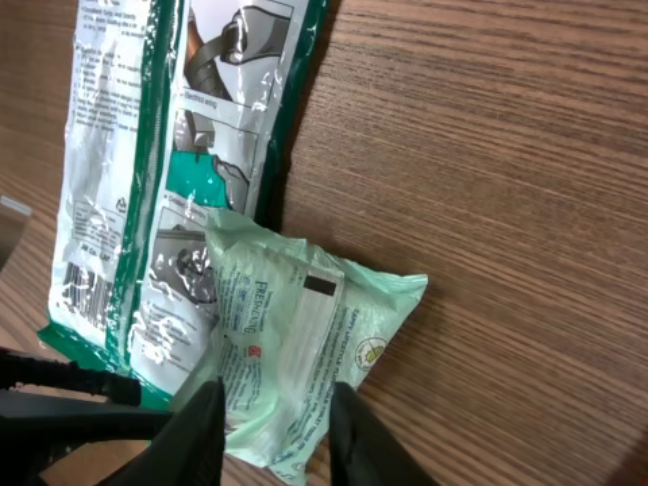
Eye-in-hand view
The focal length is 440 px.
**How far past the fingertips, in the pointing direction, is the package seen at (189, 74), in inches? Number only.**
5.0

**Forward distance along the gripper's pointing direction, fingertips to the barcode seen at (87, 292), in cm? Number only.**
13.8

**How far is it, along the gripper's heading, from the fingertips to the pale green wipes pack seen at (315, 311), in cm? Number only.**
5.4

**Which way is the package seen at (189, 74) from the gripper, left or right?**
left

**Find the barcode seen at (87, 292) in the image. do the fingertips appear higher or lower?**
lower

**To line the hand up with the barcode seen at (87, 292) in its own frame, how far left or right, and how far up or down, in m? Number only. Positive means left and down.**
[+0.107, +0.056]

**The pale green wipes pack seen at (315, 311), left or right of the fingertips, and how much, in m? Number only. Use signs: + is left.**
-0.013

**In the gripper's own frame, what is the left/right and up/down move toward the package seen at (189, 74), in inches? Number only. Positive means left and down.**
[+1.5, -2.3]

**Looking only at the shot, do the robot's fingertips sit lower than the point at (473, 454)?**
no

